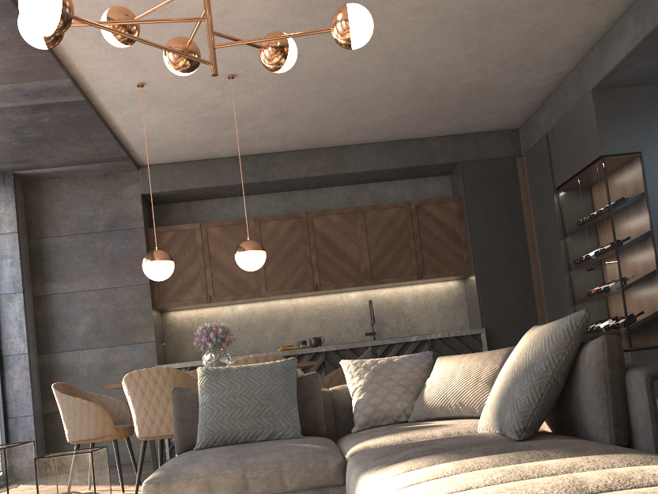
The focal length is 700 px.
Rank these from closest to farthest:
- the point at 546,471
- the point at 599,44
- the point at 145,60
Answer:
the point at 546,471
the point at 145,60
the point at 599,44

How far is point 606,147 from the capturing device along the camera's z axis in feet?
19.4

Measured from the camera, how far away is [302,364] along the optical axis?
482 centimetres

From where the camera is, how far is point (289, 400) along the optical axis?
340cm

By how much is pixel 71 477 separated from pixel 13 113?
4659mm

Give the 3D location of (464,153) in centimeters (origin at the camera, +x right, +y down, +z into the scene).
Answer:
(145, -98, 764)

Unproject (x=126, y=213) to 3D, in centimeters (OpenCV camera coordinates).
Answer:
(-210, -34, 735)

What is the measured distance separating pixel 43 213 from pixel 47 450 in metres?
2.43

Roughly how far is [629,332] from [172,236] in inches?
179

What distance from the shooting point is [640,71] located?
5730mm

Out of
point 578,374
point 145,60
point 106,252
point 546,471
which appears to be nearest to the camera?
point 546,471

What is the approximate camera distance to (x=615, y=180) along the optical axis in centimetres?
586

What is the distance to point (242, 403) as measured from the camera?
335cm

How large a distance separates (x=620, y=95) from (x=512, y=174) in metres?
1.74

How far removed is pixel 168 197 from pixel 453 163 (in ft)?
10.2

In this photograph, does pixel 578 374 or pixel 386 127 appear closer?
pixel 578 374

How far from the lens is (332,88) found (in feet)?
20.0

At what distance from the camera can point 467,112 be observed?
23.2ft

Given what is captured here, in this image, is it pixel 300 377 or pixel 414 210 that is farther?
pixel 414 210

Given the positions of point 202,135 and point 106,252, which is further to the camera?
point 106,252

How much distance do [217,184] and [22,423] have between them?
3.07 metres

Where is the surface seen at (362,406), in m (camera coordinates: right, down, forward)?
(0.17, 0.80, 3.46)

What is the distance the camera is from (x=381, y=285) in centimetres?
757
